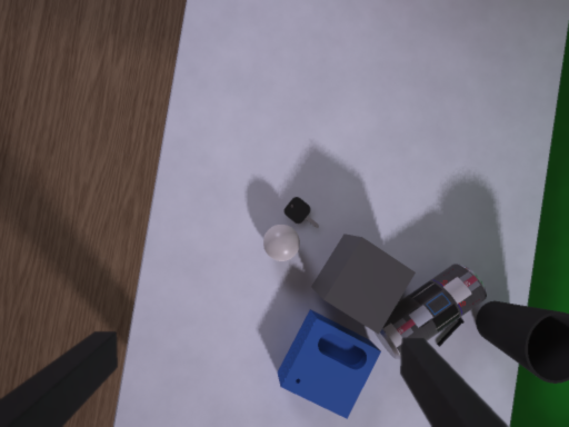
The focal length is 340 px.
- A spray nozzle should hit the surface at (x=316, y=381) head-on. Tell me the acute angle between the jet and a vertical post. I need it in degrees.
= 0
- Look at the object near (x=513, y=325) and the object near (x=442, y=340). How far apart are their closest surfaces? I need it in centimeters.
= 2
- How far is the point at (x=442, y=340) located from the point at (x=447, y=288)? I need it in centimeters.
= 9
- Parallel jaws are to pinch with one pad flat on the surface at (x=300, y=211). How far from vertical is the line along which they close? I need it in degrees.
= 0
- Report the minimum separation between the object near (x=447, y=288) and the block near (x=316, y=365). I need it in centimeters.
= 1
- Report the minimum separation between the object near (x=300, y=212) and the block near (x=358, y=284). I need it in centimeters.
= 3
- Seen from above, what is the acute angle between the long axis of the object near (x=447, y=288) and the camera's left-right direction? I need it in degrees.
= 32
